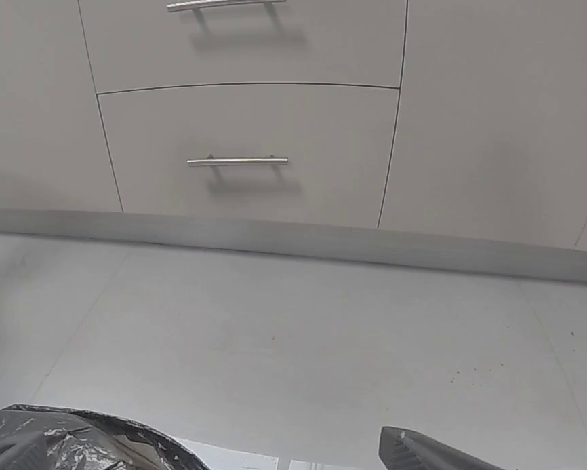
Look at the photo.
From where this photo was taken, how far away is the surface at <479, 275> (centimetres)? Approximately 69.2 cm
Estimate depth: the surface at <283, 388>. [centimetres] Approximately 45.4 cm
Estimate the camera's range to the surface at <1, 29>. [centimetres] Approximately 41.0 cm
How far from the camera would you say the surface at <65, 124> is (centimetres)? Approximately 50.9 cm
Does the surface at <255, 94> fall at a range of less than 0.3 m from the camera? No
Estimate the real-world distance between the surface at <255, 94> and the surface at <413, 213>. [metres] Approximately 0.305 m
